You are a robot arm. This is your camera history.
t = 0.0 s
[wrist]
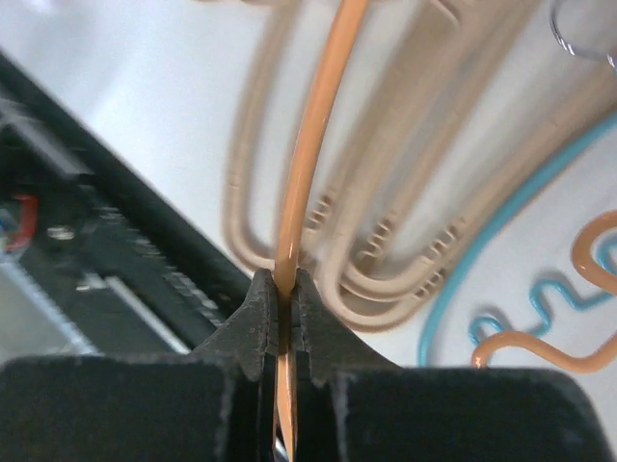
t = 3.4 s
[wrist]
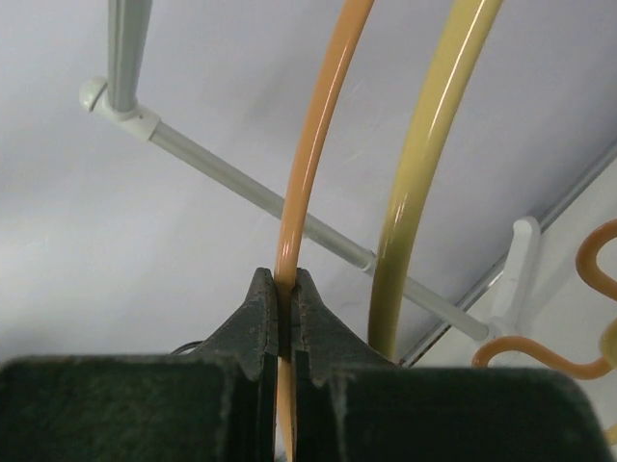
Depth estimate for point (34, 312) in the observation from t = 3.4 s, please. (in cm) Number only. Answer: 64.3
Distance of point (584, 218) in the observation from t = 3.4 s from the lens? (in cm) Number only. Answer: 56.2
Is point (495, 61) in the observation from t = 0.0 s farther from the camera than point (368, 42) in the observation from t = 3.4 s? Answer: no
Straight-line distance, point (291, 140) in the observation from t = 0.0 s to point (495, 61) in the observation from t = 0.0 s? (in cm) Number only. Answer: 15.0
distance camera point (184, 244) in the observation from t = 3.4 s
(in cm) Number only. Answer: 62.6
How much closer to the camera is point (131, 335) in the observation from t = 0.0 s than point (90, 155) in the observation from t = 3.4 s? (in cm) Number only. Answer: 17.7
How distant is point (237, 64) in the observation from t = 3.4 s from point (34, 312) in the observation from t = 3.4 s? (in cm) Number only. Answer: 50.5
